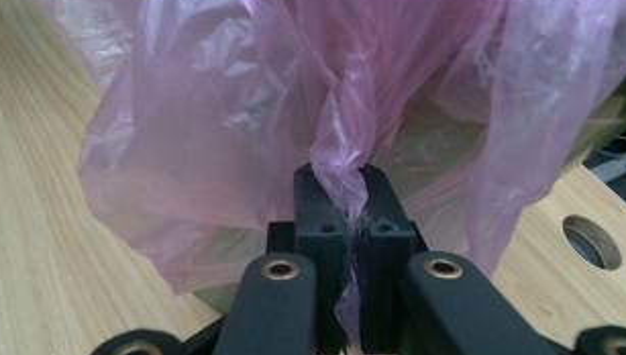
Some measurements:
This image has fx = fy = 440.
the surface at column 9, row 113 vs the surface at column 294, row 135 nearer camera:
the surface at column 294, row 135
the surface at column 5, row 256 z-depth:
0.203 m
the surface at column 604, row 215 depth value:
0.377 m
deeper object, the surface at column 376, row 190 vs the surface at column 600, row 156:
the surface at column 600, row 156
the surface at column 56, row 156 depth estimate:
0.244 m
